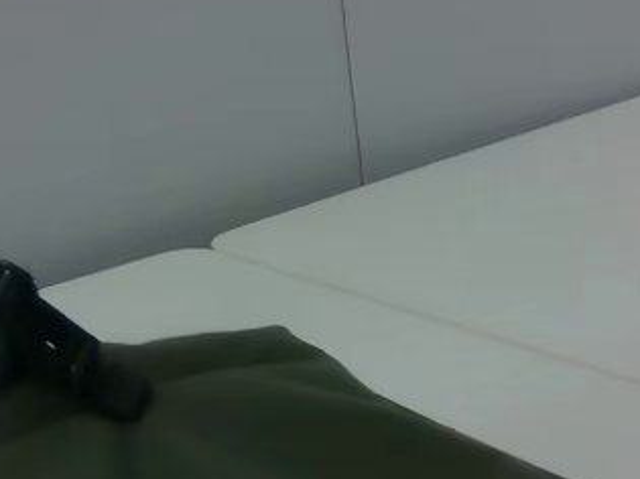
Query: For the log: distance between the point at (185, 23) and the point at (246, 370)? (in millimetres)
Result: around 384 mm
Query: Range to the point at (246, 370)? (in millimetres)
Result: around 622 mm
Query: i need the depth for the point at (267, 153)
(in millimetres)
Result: around 981 mm
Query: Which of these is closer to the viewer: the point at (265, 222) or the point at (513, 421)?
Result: the point at (513, 421)
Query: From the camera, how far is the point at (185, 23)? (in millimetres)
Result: around 922 mm
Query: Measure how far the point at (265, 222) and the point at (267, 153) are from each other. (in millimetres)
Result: around 75 mm
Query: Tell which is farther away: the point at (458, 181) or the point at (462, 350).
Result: the point at (458, 181)
